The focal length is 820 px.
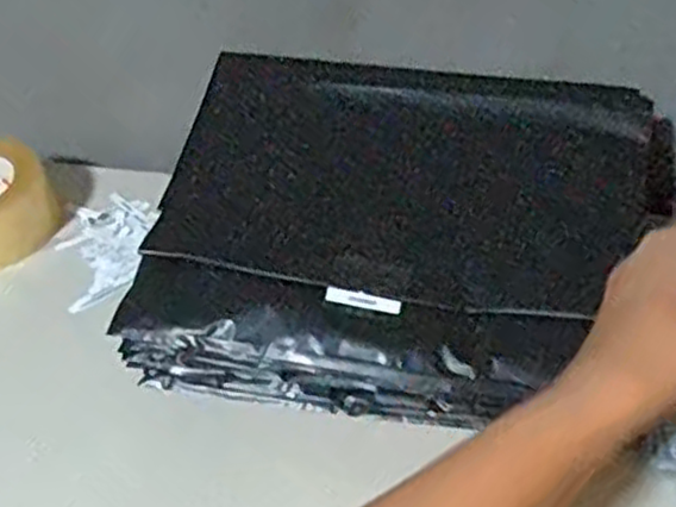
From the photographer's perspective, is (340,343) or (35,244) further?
(35,244)

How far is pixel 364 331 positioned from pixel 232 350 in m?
0.082

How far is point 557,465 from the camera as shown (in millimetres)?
308

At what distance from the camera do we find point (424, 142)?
22.52 inches

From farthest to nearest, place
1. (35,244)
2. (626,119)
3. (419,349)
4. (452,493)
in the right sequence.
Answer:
(35,244), (626,119), (419,349), (452,493)

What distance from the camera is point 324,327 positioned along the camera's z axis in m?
0.483

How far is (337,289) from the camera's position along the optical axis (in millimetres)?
493

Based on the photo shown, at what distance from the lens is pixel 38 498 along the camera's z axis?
58.2 centimetres

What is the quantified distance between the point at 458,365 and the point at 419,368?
0.93 inches

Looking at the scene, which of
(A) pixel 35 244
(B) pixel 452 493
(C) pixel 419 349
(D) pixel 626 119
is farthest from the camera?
(A) pixel 35 244

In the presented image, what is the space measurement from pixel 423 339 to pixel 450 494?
0.178 metres

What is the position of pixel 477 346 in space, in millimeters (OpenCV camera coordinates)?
(86, 57, 498)

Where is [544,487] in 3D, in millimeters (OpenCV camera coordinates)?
(79, 89, 306)

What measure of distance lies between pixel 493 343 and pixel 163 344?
204 millimetres

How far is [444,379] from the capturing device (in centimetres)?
47.1

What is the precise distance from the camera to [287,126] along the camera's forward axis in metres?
0.571

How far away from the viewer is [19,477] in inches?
22.72

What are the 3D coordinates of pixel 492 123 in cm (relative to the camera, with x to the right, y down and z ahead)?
(10.7, -9.0, 56.9)

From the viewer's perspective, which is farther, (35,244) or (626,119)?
(35,244)

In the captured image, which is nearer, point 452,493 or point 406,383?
point 452,493

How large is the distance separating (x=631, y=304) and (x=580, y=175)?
0.654 feet

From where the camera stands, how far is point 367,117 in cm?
57.2

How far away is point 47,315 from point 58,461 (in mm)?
107
